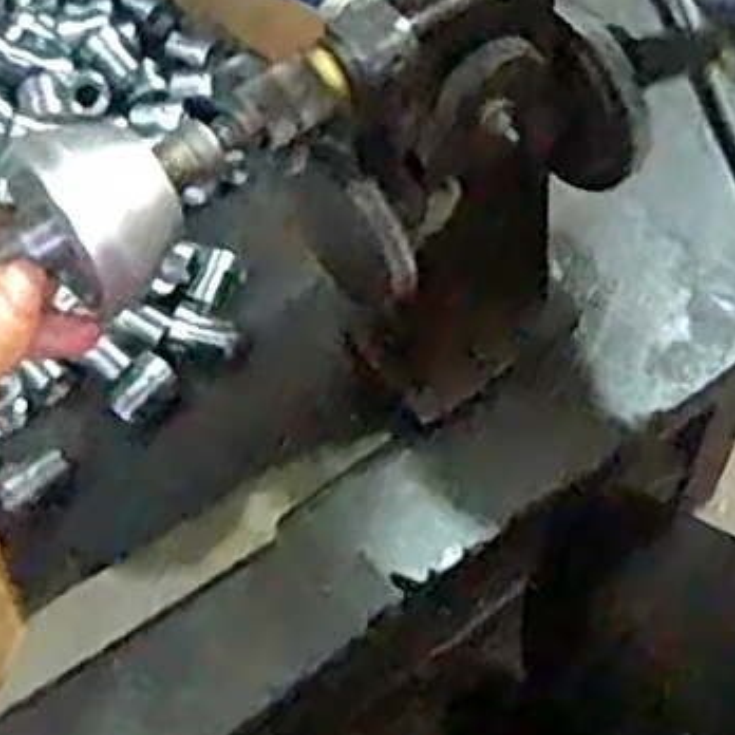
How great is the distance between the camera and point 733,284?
0.546 m

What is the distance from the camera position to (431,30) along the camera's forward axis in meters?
0.382

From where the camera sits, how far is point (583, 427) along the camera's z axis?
510 mm

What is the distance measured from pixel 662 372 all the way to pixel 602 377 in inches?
0.93

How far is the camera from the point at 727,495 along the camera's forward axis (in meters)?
1.159

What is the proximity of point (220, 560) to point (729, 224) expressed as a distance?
0.259 metres

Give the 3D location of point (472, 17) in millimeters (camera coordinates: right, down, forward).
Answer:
(32, -107, 393)

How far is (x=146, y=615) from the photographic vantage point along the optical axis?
46.4 cm

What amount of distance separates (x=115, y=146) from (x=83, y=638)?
0.189m

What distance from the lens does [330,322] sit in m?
0.519

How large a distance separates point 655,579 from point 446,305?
179 mm

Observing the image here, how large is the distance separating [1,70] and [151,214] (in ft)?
0.766

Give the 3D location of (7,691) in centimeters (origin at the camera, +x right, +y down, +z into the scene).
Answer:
(-11.6, 10.3, 44.5)

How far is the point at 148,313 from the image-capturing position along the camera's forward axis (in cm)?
51.0

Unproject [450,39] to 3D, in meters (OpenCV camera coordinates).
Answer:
(0.025, -0.100, 0.391)

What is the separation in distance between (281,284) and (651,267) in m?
0.156

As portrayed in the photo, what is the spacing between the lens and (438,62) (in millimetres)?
390

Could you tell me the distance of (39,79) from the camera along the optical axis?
0.551 meters
